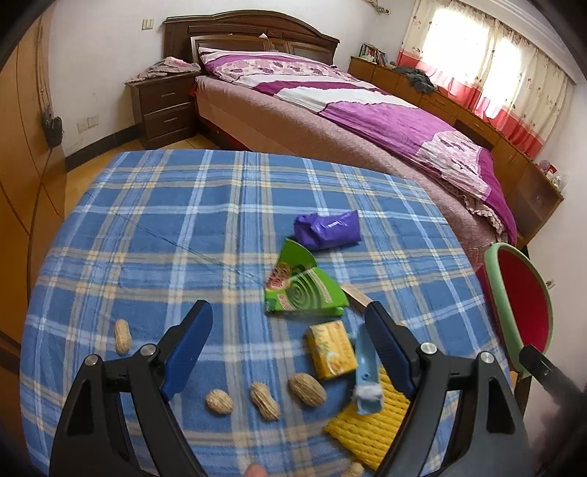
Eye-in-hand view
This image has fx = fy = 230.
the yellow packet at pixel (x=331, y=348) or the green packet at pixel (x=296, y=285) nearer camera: The yellow packet
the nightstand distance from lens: 1125 mm
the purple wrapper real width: 32 mm
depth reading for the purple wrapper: 213 mm
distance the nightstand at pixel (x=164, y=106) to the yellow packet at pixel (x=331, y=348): 1635 mm
